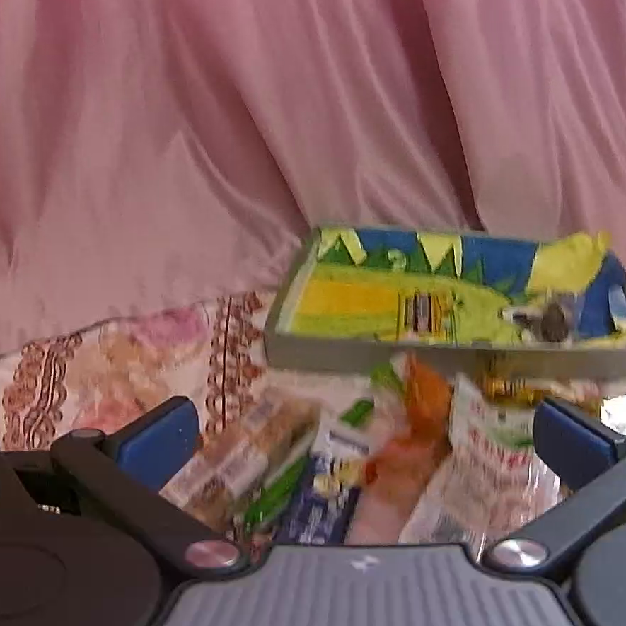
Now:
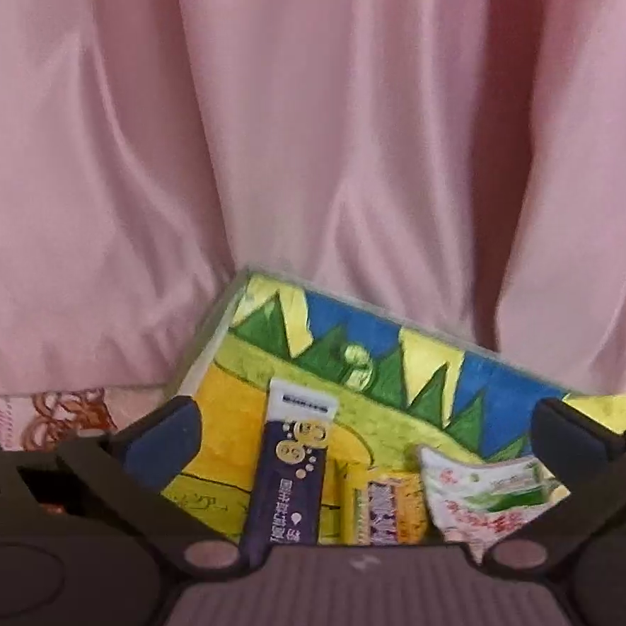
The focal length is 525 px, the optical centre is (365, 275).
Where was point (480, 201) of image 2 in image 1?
[442, 150]
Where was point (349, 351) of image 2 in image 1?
[390, 254]
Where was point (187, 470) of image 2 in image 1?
[308, 315]
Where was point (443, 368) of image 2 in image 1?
[450, 249]
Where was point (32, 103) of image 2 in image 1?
[168, 172]
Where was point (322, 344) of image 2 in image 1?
[372, 254]
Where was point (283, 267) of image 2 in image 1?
[339, 221]
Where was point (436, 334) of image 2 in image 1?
[440, 232]
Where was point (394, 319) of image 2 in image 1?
[411, 230]
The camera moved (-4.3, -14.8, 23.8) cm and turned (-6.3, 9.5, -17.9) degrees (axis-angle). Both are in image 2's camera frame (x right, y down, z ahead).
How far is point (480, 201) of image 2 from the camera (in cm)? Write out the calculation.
In image 1: (442, 150)
Lens distortion: small
Corrected for the turn = (442, 150) rotated by (6.3, -9.5, 17.9) degrees = (401, 108)
Shift in y = 108 − 201 = -93 px
Pixels from centre = 108 − 275 = -167 px
Depth = (focal length × move down − pixels from centre × move ahead) ÷ shift = (525 × (-14.8) − (-167) × 23.8) ÷ (-93) = (-7770 − (-3974.6)) ÷ (-93) = -3795.4 ÷ (-93) = 40.8 cm
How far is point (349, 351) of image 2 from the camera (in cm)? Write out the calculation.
In image 1: (390, 254)
Lens distortion: small
Corrected for the turn = (390, 254) rotated by (6.3, -9.5, 17.9) degrees = (318, 191)
Shift in y = 191 − 351 = -160 px
Pixels from centre = 191 − 275 = -84 px
Depth = (focal length × move down − pixels from centre × move ahead) ÷ shift = (525 × (-14.8) − (-84) × 23.8) ÷ (-160) = (-7770 − (-1999.2)) ÷ (-160) = -5770.8 ÷ (-160) = 36.1 cm
